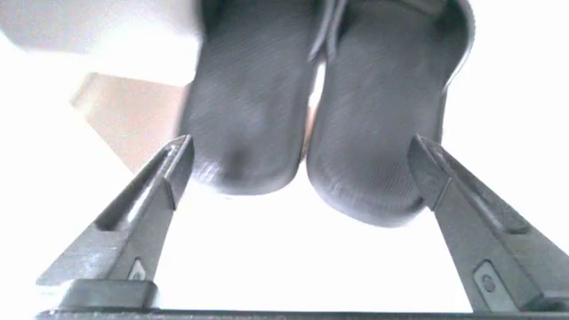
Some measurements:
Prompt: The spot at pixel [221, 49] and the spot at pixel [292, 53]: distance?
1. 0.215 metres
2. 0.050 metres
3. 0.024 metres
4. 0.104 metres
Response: 2

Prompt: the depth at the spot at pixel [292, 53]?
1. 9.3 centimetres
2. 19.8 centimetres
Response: 2

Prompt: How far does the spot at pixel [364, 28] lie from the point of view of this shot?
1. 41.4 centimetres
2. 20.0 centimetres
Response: 2

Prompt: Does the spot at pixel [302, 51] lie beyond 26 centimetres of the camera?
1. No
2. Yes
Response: 1

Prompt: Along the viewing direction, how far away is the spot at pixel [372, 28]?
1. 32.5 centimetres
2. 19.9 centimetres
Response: 2

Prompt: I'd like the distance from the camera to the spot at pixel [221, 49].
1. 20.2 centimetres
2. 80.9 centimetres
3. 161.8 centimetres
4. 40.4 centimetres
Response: 1

